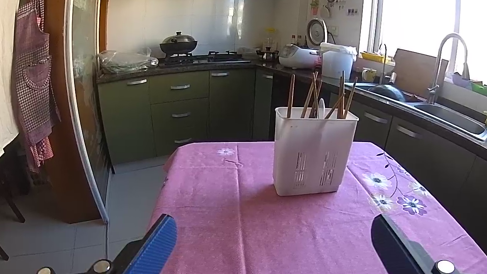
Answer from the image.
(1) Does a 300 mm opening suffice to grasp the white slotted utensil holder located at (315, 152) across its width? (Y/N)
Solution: Y
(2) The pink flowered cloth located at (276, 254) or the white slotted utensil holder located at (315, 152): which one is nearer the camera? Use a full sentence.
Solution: In the comparison between the pink flowered cloth located at (276, 254) and the white slotted utensil holder located at (315, 152), the closer to the camera is the pink flowered cloth.
